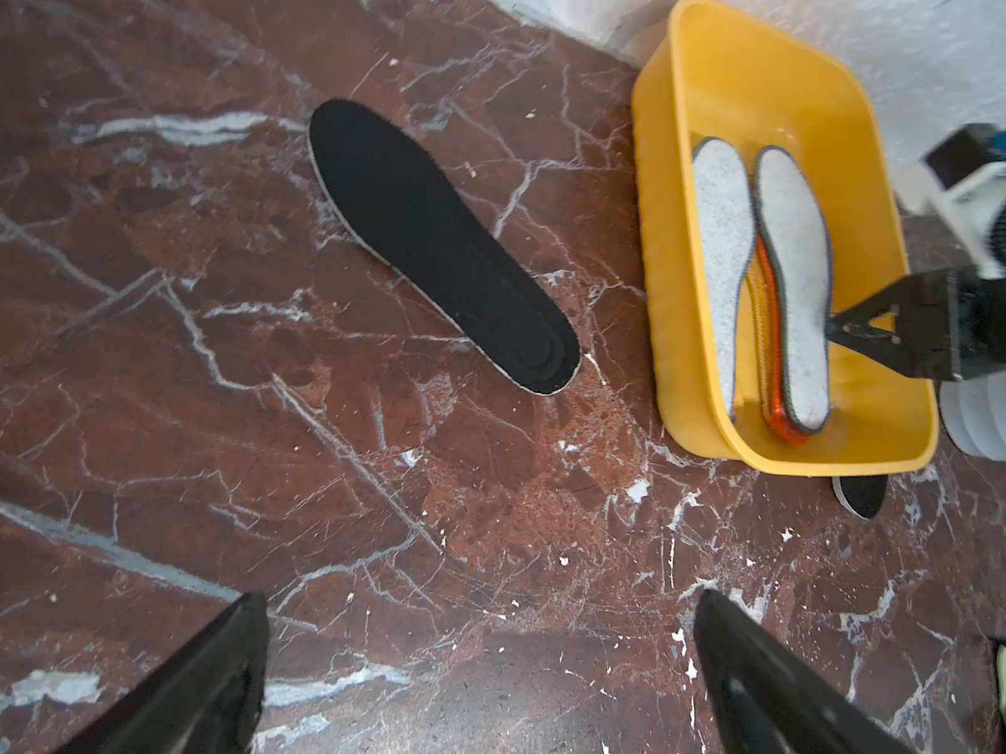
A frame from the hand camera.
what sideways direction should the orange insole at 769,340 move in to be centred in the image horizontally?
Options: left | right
left
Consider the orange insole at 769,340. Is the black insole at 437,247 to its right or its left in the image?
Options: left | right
left
